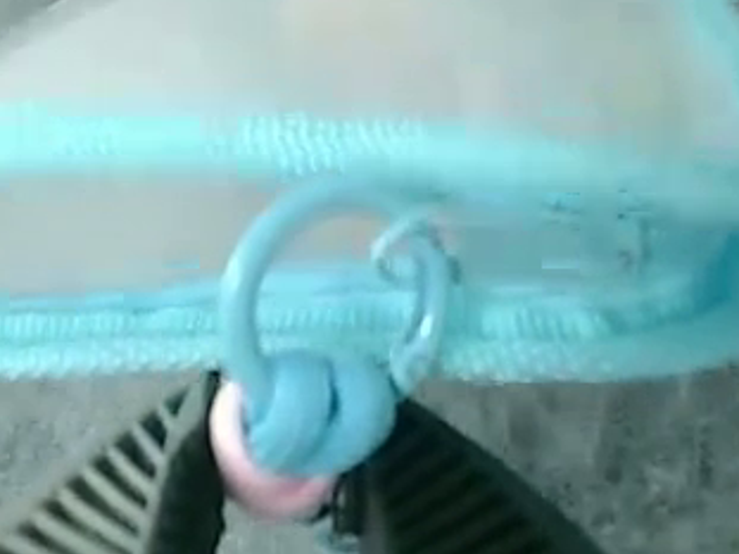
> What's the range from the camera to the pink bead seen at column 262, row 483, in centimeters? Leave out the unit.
11.3
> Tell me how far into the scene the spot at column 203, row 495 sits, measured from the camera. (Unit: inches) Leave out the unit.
4.4
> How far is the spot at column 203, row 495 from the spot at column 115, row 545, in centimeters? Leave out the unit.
1.7
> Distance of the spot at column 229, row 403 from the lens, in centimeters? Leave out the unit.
11.0
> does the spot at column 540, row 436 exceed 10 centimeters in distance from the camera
Yes.
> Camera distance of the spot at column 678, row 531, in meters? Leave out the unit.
0.224
